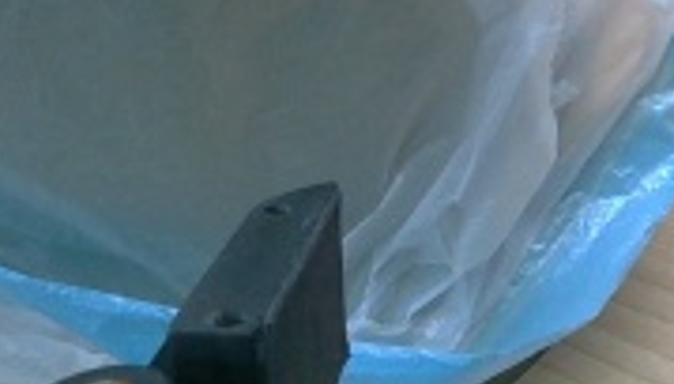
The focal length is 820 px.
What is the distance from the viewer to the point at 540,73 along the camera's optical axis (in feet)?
0.44

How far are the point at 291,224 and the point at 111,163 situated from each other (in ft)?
0.21

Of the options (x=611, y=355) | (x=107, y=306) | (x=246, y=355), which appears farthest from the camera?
(x=611, y=355)

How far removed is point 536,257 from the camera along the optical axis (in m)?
0.17

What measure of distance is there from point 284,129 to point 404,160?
0.077ft

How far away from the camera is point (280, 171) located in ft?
0.46

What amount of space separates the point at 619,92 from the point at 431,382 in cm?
8.1

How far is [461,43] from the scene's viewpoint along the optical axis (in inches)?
5.48

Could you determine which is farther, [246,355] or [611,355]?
[611,355]

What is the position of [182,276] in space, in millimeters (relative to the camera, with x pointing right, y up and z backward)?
(-27, -15, -154)

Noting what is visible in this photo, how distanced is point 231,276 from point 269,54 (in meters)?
0.06

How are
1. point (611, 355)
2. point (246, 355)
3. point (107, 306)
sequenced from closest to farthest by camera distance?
1. point (246, 355)
2. point (107, 306)
3. point (611, 355)

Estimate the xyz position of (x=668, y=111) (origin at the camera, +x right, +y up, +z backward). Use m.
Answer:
(0.080, 0.020, -0.187)

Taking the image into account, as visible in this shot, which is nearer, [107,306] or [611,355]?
[107,306]

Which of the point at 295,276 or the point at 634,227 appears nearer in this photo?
the point at 295,276

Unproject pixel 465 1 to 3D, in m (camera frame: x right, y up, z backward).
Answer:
(0.022, 0.032, -0.135)

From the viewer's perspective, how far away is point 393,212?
6.02 inches

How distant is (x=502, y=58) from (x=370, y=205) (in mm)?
36

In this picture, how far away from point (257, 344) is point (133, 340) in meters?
0.08

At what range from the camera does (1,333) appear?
0.511ft

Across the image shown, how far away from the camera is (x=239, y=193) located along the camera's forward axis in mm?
141

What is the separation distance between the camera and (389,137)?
0.15 metres

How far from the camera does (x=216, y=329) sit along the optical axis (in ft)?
0.24
